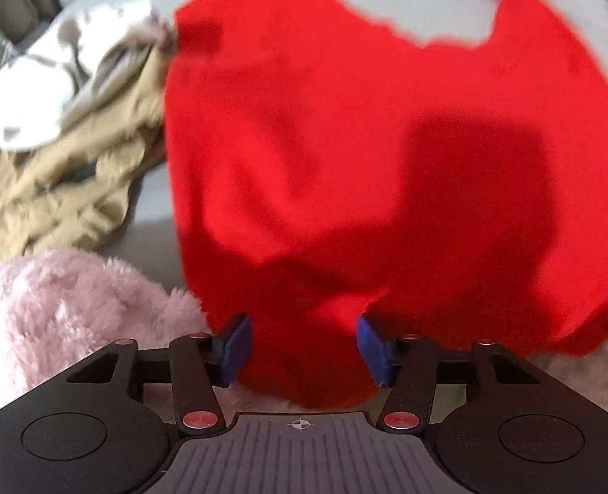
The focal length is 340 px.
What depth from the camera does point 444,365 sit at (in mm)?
88

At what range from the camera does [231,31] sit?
295 millimetres

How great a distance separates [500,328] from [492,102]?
170 mm

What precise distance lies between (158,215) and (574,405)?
0.761ft

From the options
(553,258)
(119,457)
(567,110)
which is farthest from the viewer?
(567,110)

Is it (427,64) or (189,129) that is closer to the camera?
(189,129)

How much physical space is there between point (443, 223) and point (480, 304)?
0.172ft

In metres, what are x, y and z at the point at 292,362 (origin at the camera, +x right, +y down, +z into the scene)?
(-0.006, 0.062, 0.175)

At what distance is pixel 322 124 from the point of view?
0.740 ft

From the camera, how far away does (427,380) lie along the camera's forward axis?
0.077 m

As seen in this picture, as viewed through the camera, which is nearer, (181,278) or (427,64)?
(181,278)

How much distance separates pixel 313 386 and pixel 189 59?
0.866 feet

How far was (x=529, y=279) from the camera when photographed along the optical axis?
17.3cm

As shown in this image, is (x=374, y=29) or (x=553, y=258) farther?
(x=374, y=29)

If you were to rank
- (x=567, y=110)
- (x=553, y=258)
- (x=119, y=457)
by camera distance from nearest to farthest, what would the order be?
(x=119, y=457)
(x=553, y=258)
(x=567, y=110)

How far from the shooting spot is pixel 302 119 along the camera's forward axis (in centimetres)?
22.9

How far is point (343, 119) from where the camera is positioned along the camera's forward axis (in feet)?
0.738

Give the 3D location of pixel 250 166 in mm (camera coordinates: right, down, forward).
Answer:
(-33, -50, 206)

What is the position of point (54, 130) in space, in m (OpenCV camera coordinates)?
(-0.176, -0.081, 0.183)

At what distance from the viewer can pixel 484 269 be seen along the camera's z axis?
0.582 feet

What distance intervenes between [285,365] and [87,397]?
0.122 meters

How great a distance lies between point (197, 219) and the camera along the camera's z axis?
0.197 m

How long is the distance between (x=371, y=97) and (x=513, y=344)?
0.636 ft
